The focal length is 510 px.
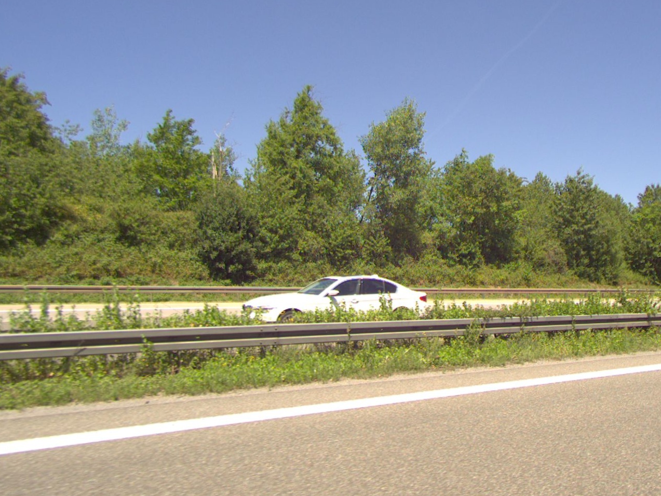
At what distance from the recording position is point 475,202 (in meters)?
38.0

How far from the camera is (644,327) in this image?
11.4 metres

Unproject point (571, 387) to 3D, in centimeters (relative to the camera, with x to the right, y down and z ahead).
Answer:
(314, 174, 628)

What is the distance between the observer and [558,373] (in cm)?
714

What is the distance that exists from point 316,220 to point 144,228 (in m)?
10.1

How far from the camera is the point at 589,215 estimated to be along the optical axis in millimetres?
42905

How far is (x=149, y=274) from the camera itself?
28.4 meters

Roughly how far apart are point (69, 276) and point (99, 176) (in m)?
9.18

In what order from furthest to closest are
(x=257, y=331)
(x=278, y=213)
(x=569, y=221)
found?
1. (x=569, y=221)
2. (x=278, y=213)
3. (x=257, y=331)

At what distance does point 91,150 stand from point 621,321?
1268 inches

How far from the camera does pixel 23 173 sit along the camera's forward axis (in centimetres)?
2756

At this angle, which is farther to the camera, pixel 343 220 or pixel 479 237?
pixel 479 237

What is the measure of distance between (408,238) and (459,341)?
29386 millimetres

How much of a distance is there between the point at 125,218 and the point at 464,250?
23.7m

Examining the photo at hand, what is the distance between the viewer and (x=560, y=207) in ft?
148

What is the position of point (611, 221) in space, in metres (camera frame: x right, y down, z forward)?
(25.37, -2.35, 43.76)

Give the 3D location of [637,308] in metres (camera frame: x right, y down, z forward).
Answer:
(7.34, 1.38, 11.47)

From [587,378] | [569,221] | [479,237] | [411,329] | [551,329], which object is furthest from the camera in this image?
[569,221]

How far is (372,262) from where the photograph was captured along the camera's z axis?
3460cm

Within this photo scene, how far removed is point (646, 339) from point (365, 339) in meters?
6.88

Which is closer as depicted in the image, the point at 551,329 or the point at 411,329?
the point at 411,329

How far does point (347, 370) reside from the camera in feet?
23.9

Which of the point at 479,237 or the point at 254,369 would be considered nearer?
the point at 254,369
